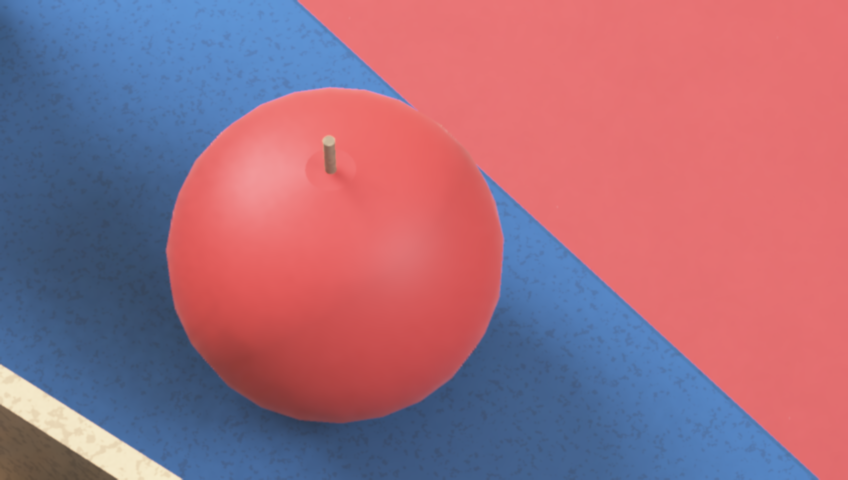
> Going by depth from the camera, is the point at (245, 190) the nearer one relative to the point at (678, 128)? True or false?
True
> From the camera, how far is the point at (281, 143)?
46.7 centimetres
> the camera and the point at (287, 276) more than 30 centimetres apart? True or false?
True
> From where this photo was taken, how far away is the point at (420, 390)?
47.6 centimetres
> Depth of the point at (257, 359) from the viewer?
46.5 centimetres
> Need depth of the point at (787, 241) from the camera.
157.3 centimetres
